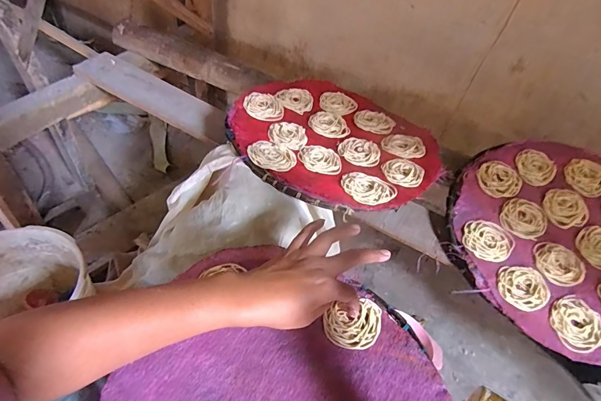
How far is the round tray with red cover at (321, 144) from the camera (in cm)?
60.2
